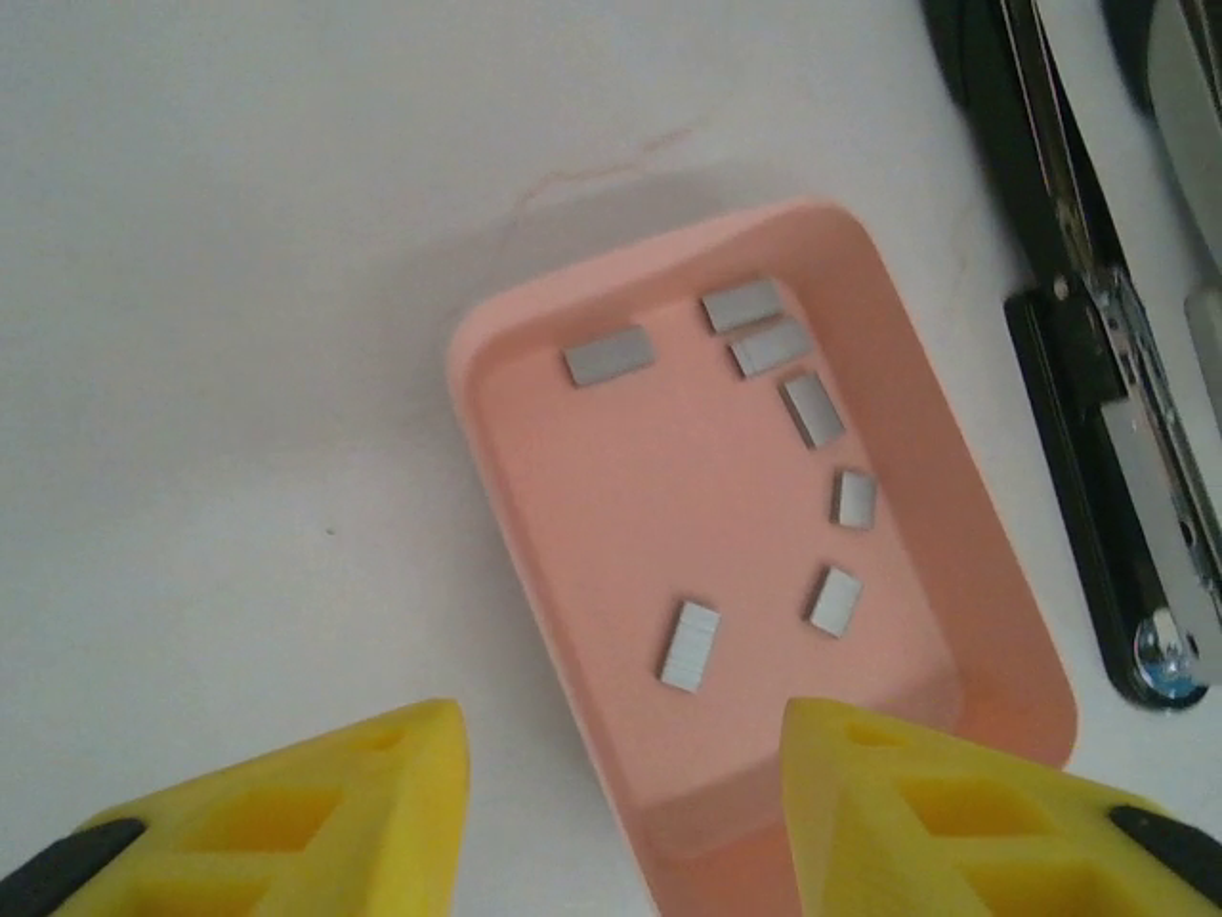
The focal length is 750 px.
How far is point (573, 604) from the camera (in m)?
0.233
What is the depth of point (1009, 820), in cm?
6.8
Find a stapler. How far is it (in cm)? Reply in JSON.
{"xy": [1138, 516], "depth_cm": 24.5}
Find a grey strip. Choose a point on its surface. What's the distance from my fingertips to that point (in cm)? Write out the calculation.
Where the fingertips would meet: at (624, 737), depth ≈ 9.4 cm
Grey strip: at (625, 352), depth ≈ 24.1 cm
Forward = object depth - fingertip depth = 24.1 - 9.4 = 14.7 cm
Right of the fingertips ≈ 0.3 cm
Down from the fingertips ≈ -6.8 cm
Total distance = √(forward² + right² + down²) = √(14.7² + 0.3² + (-6.8)²) = 16.2 cm
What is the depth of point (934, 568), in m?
0.241
